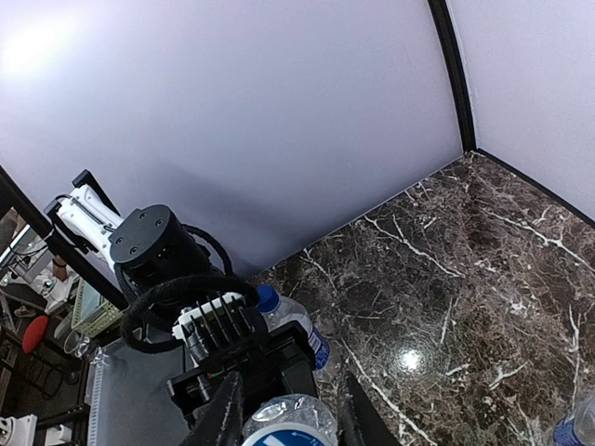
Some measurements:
Query: Depth of the spot at pixel <93, 104> from the viewer? Report lengths in cm.
Result: 49.6
Query: What's the z-distance of the spot at pixel <309, 34> from the camera? Report lengths in cm.
Result: 54.0
Query: How long would a straight line from the spot at pixel <188, 272> to the spot at pixel <93, 104> be? Report lengths in cm.
Result: 48.1
Query: Which is closer: the spot at pixel <266, 55>, the spot at pixel <188, 272>?
Result: spot at pixel <188, 272>
Query: In this picture, how far from the camera is the spot at pixel <17, 159>? Report lengths in cm.
Result: 49.1
Query: Check whether the distance from the camera to the spot at pixel <451, 429> exceeds 19 centimeters. (yes/no)
Result: yes
Query: Work out how far the spot at pixel <473, 69> is from the spot at pixel <451, 429>. Report lengths in cm.
Result: 72.0
Query: What's the depth of the spot at pixel <473, 69> in this frame? Report lengths in cm.
Result: 59.3
